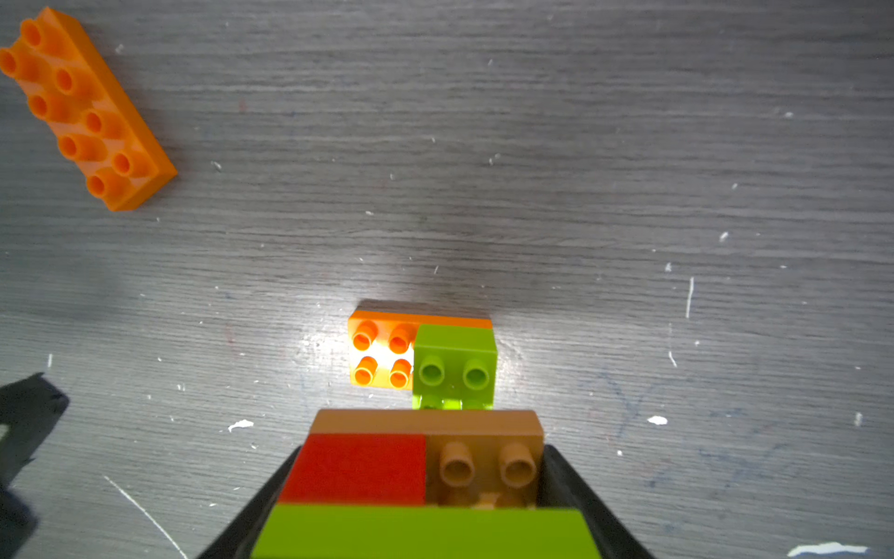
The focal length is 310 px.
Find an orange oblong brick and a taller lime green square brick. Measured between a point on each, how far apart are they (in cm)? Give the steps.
Orange oblong brick: pixel (63, 53), depth ≈ 12.0 cm
Taller lime green square brick: pixel (454, 357), depth ≈ 11.4 cm
Offset in the image plane ≈ 18.4 cm
Depth offset = 12.0 − 11.4 = 0.6 cm
Straight-line distance = √(offset in the image plane² + depth offset²) = √(18.4² + 0.6²) = 18.4 cm
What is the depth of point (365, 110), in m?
0.12
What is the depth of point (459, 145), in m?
0.12
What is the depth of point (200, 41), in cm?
12.2
